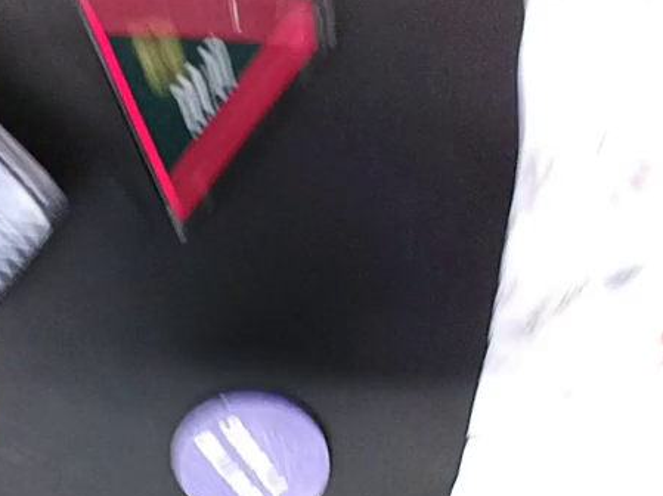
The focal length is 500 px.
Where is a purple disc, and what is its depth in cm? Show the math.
Position in the image: (250, 452)
Opposite edges: (172, 460), (328, 460)
Span in pixels = 328 − 172 = 156 px
Actual span ≈ 4.8 cm
Depth = focal length × actual span / span in pixels = 500 × 4.8 / 156 = 15.4 cm
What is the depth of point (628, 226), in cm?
13.5
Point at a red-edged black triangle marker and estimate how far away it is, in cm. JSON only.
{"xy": [200, 56], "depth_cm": 11.8}
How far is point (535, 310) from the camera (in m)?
0.141
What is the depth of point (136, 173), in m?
0.130
